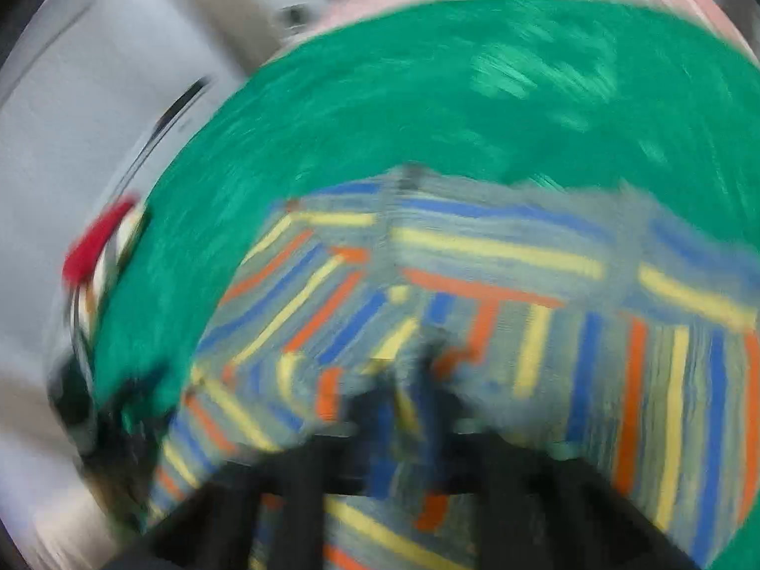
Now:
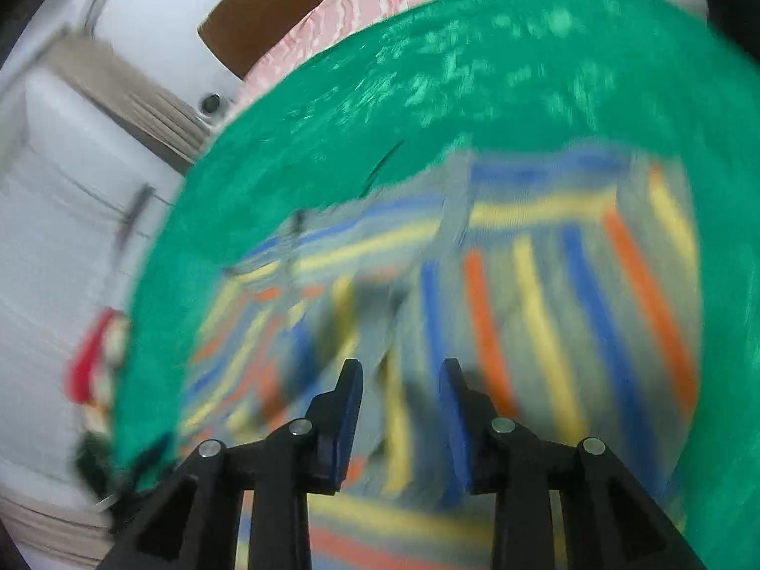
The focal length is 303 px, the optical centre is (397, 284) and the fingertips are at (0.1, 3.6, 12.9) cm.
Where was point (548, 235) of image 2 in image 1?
[703, 332]
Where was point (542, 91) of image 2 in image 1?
[707, 160]
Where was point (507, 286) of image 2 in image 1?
[663, 370]
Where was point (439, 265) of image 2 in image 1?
[605, 319]
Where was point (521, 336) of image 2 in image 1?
[658, 423]
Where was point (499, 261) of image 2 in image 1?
[662, 340]
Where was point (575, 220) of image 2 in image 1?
[723, 326]
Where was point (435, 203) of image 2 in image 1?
[605, 240]
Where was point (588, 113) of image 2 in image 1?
[743, 210]
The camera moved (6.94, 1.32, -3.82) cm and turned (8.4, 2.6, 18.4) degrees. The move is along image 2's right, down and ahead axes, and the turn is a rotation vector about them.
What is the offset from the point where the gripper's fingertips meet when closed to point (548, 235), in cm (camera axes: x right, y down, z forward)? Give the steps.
Match in image 1: (703, 332)
Lens distortion: too large to triangulate
Estimated depth ≈ 13.8 cm
Right of the camera ≈ 7.6 cm
Down from the camera ≈ -2.5 cm
Offset = (right, down, depth) − fingertips = (7.6, -2.5, 13.8) − (0.1, 3.6, 12.9) = (7.5, -6.1, 0.9) cm
Would closing now pinch that exact spot? no
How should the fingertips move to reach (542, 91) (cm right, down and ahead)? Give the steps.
Match in image 1: (707, 160)
Lens distortion: too large to triangulate
Estimated depth ≈ 18.6 cm
Right of the camera ≈ 11.6 cm
Down from the camera ≈ -15.5 cm
Offset = (right, down, depth) − fingertips = (11.6, -15.5, 18.6) − (0.1, 3.6, 12.9) = (11.5, -19.1, 5.7) cm
Would closing now pinch that exact spot? no
